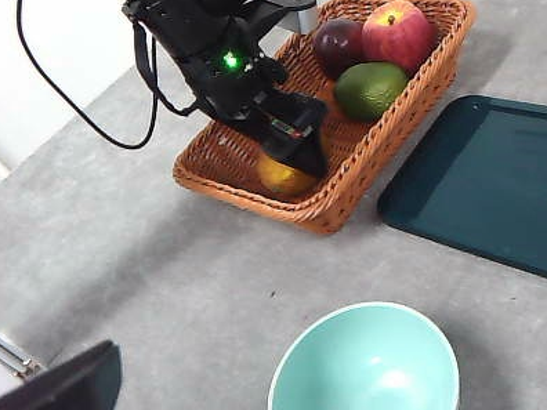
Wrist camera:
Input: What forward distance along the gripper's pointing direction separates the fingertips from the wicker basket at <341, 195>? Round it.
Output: About 38 cm along the axis.
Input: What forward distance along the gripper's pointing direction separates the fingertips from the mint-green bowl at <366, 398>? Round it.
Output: About 24 cm along the axis.
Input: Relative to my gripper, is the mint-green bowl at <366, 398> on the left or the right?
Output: Right for the mint-green bowl at <366, 398>.
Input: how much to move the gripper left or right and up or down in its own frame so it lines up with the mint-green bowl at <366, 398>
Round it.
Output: The gripper should go 1 cm to the right and 20 cm down.
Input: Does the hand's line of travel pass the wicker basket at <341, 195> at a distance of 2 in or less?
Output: no
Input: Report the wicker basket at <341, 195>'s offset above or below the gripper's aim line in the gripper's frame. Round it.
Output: The up/down offset of the wicker basket at <341, 195> from the tool axis, in gripper coordinates, is 10 cm down.
